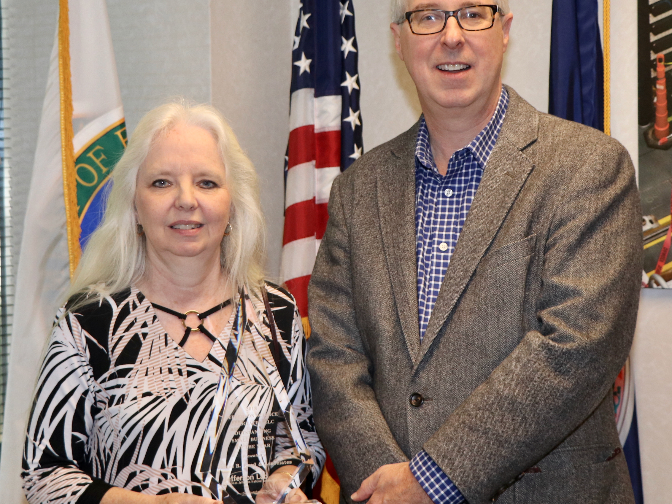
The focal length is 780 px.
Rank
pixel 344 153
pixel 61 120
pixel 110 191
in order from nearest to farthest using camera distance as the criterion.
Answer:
pixel 110 191
pixel 61 120
pixel 344 153

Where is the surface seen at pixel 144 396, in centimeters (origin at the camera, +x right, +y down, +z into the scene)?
(-38, 29, 158)

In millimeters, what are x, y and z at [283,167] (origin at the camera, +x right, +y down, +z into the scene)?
(-210, -339, 3130)

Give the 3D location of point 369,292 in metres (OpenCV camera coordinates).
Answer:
(0.07, 0.09, 1.67)

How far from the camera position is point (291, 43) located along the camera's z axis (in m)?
3.17

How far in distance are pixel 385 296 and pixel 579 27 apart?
127 cm

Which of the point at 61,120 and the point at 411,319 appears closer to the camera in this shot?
the point at 411,319

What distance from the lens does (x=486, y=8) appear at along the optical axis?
1651 mm

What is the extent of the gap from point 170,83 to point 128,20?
30cm

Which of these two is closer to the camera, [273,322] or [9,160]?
[273,322]

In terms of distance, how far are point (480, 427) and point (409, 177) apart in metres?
0.59

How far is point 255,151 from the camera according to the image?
9.80 feet

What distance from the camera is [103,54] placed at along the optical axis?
2.41 m

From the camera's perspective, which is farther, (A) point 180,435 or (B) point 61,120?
(B) point 61,120

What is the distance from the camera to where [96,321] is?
5.35 feet

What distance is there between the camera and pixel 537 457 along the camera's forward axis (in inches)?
57.4

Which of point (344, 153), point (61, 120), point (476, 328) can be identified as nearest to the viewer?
point (476, 328)

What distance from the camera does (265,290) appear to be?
1.80 metres

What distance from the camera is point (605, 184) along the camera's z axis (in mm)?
1531

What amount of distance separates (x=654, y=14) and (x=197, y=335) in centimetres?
174

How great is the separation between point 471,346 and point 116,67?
6.06ft

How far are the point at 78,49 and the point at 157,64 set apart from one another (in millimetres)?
445

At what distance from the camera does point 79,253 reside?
7.57ft
